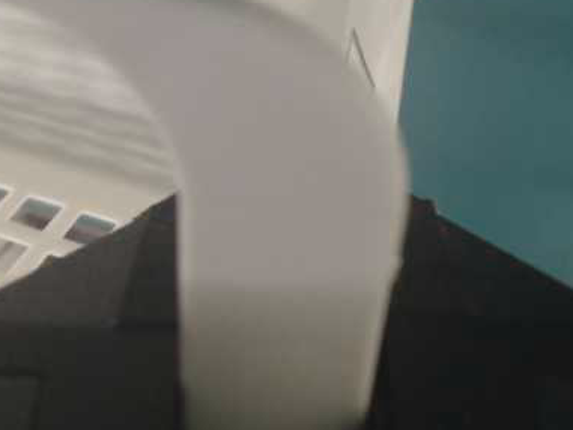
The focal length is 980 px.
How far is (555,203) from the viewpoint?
0.54m

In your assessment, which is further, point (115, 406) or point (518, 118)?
point (518, 118)

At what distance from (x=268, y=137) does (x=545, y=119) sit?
45.7 cm

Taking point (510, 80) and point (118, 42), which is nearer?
point (118, 42)

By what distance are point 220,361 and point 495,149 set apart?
1.529 feet

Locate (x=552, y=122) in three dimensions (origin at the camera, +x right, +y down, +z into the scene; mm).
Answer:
(137, -48, 511)

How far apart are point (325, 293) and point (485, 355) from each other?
0.064 feet

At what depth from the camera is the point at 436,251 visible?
0.384 ft

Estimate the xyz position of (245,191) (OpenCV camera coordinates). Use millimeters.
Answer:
(-3, -2, 82)

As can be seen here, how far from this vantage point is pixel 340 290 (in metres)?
0.09

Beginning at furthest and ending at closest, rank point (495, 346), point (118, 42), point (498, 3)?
point (498, 3), point (495, 346), point (118, 42)

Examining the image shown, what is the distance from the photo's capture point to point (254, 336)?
0.09 m

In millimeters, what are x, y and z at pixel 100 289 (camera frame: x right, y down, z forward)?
(-20, 8, 106)

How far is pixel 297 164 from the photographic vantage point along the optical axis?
81 millimetres

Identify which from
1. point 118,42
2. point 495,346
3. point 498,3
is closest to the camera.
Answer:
point 118,42

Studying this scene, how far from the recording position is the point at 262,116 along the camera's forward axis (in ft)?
0.26

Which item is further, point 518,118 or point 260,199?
point 518,118

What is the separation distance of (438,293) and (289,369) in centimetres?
2.3

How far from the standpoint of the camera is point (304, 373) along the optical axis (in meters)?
0.09

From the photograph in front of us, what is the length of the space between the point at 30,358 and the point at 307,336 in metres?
0.03

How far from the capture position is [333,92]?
77 mm

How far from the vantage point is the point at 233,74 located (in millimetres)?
77

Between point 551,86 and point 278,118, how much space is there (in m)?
0.45
